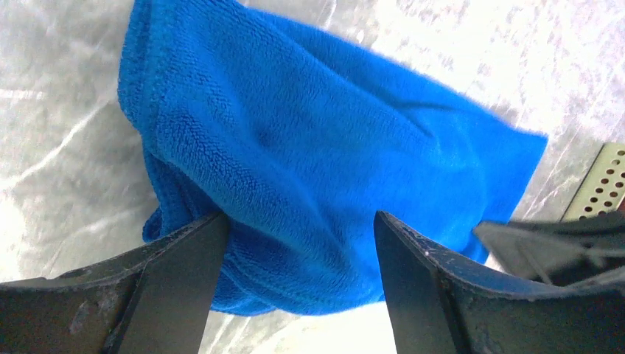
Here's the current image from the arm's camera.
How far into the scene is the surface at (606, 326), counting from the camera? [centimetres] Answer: 3.7
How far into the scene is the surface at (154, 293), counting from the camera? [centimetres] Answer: 8.3
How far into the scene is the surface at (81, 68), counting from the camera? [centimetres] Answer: 10.8
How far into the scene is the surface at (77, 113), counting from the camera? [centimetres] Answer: 11.2
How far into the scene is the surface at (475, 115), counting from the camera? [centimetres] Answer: 21.8
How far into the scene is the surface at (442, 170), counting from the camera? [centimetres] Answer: 20.8
